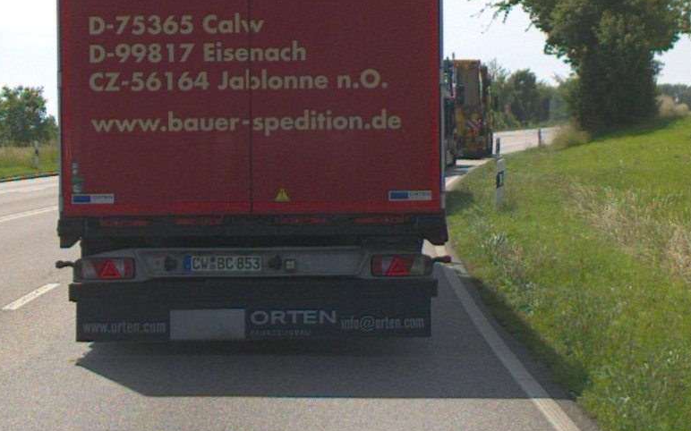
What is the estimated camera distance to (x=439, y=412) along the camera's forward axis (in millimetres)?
16437

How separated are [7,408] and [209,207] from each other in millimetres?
3481

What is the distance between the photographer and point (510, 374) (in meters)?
19.2

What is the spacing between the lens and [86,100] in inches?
776

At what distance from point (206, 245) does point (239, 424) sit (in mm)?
6281

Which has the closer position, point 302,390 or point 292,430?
point 292,430

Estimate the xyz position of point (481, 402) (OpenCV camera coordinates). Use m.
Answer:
(0.75, 1.03, 17.01)

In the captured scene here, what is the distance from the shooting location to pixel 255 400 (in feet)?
55.9

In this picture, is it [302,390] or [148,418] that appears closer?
[148,418]

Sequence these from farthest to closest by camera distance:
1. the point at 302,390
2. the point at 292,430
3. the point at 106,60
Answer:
the point at 106,60, the point at 302,390, the point at 292,430

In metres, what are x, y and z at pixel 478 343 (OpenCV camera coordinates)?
(0.93, 0.89, 21.52)

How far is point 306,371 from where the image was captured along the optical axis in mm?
19353

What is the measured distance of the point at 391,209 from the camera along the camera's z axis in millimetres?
19805

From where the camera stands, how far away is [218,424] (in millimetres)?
15698

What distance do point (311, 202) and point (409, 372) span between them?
1.30 metres

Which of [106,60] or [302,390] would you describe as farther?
[106,60]

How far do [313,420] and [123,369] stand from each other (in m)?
3.61

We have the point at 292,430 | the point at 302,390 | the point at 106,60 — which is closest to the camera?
the point at 292,430

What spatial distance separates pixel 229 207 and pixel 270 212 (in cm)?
27

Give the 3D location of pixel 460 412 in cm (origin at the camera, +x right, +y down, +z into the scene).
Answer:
(62, 106, 1659)

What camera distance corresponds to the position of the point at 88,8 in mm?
19676

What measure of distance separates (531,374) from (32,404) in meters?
3.69

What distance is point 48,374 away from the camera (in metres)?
18.8
